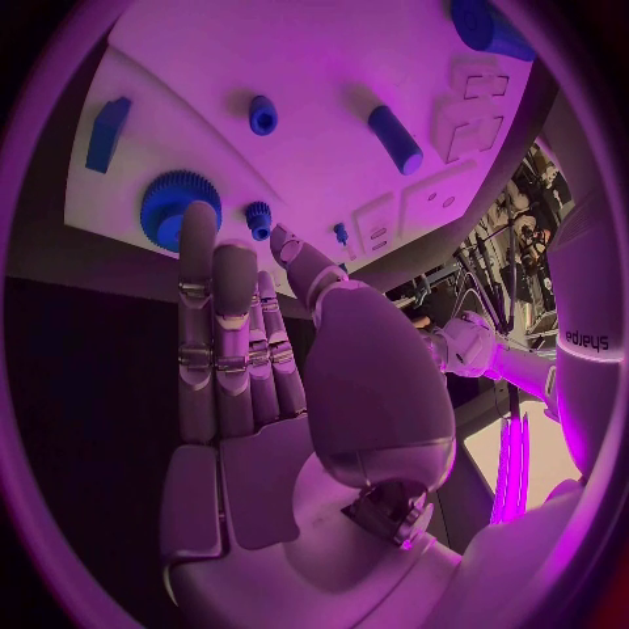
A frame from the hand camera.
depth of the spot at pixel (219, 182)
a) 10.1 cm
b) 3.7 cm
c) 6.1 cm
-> a
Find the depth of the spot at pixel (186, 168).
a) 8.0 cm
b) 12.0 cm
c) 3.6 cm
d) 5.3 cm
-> a
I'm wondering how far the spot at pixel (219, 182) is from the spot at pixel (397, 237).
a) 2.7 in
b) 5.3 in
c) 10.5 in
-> c
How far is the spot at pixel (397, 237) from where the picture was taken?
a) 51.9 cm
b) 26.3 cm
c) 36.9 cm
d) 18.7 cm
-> b
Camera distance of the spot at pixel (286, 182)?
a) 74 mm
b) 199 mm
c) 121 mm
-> c
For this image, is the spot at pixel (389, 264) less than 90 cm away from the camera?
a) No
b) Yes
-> b
